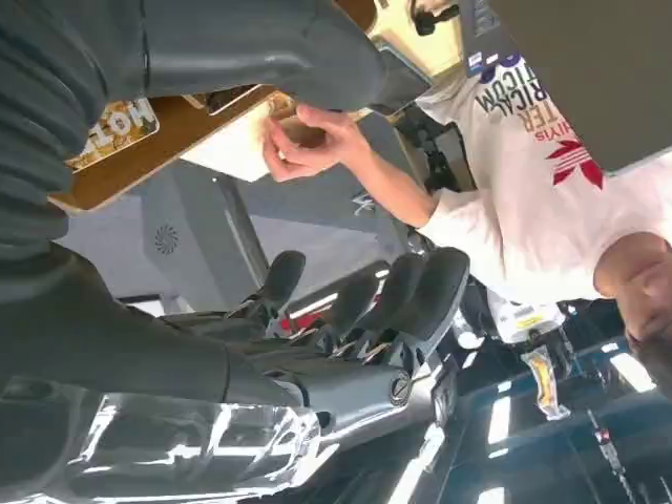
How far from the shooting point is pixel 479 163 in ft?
2.917

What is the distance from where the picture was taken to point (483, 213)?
833mm

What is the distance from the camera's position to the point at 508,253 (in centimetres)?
82.8

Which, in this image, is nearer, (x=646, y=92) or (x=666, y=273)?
(x=646, y=92)

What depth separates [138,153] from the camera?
0.255m

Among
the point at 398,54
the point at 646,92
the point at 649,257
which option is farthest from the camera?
the point at 649,257

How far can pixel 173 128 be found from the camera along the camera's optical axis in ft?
0.824

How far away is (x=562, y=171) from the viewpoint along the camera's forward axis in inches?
31.46

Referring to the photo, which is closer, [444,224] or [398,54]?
[398,54]

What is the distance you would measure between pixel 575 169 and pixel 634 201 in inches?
4.43

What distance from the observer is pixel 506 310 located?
1.893m

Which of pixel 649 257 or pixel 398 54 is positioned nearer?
pixel 398 54

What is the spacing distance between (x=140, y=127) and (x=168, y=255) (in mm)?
1339

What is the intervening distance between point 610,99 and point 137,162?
0.907 ft

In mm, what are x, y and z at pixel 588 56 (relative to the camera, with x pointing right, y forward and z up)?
(160, 274, 124)

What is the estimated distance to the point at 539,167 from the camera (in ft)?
2.680

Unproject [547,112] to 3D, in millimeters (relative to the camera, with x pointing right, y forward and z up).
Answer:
(395, 816, 260)

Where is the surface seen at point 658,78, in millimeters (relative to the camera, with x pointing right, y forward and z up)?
(189, 250, 102)

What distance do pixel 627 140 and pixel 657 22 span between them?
79 millimetres

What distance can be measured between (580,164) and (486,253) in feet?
0.760

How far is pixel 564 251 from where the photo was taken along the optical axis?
778 mm

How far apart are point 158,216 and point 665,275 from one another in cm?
137.3

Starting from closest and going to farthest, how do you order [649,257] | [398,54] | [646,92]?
[646,92] < [398,54] < [649,257]
